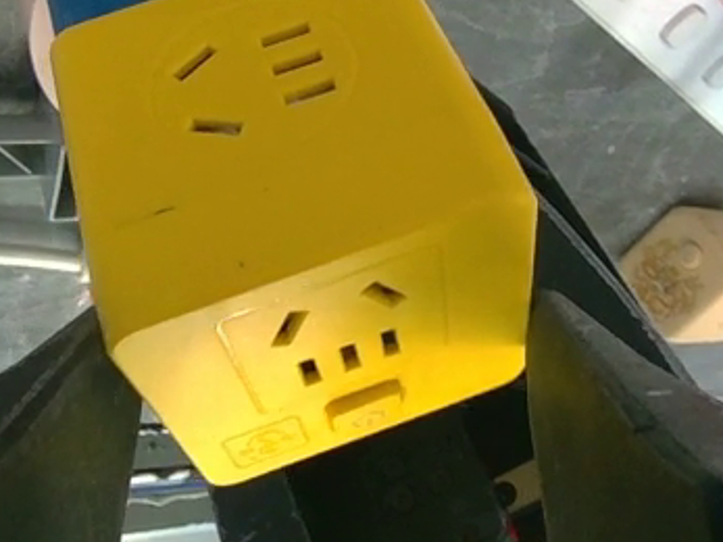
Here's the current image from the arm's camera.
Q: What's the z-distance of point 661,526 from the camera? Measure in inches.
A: 3.4 in
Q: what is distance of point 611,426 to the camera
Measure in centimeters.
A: 10.1 cm
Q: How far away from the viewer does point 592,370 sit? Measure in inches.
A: 4.3 in
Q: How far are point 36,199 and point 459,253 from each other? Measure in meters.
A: 0.220 m
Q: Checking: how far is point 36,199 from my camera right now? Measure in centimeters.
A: 30.0 cm
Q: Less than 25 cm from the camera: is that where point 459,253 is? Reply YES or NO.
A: YES
